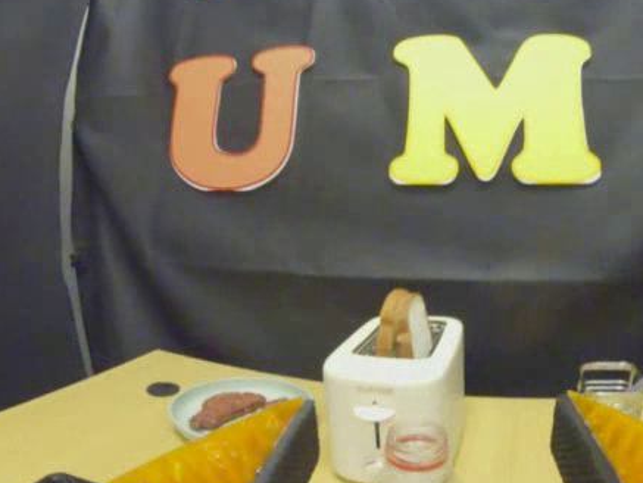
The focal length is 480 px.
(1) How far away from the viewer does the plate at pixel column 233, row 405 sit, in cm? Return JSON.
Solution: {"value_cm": 62.7}
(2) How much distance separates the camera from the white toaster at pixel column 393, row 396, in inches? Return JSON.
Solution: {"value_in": 16.2}
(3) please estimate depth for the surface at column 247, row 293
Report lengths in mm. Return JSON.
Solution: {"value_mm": 875}
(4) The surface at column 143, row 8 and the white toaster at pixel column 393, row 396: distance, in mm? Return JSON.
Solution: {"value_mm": 1145}
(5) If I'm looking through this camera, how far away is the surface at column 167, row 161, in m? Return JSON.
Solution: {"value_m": 0.971}
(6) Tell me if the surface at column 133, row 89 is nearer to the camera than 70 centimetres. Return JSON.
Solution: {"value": false}
